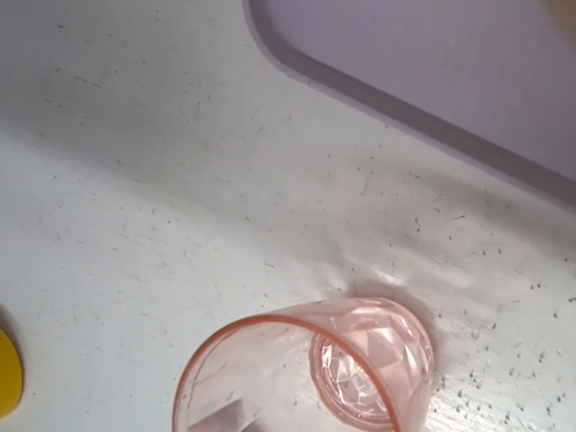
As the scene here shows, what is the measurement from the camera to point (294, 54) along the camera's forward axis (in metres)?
0.21

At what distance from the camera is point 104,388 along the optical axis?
279 millimetres

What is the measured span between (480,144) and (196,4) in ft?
0.46

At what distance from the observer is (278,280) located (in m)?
0.22

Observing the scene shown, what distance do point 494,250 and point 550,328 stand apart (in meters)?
0.04

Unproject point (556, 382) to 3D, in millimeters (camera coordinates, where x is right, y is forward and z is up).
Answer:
(105, 160, -62)

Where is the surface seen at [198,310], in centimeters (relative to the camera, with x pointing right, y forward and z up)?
(-4.0, 24.6, -4.4)

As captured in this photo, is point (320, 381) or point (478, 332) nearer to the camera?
point (478, 332)

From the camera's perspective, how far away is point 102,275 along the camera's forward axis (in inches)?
10.81

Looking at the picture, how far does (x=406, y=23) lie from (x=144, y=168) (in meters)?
0.14

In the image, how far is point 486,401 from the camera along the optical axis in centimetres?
17.5

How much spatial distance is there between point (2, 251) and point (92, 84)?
0.10 metres

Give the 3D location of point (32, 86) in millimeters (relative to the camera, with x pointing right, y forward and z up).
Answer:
(-119, 289, 58)

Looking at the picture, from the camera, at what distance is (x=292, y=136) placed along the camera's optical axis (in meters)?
0.22

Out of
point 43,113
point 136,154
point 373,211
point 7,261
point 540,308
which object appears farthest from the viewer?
point 7,261

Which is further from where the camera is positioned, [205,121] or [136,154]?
[136,154]

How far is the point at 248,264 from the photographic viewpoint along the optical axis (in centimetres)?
23.0

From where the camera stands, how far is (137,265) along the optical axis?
263 millimetres

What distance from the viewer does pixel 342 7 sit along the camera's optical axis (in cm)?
19.9

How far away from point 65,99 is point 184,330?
0.399 ft

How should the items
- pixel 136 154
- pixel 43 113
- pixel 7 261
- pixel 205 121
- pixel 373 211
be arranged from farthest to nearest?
pixel 7 261 > pixel 43 113 > pixel 136 154 > pixel 205 121 > pixel 373 211

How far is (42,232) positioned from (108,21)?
0.352 ft
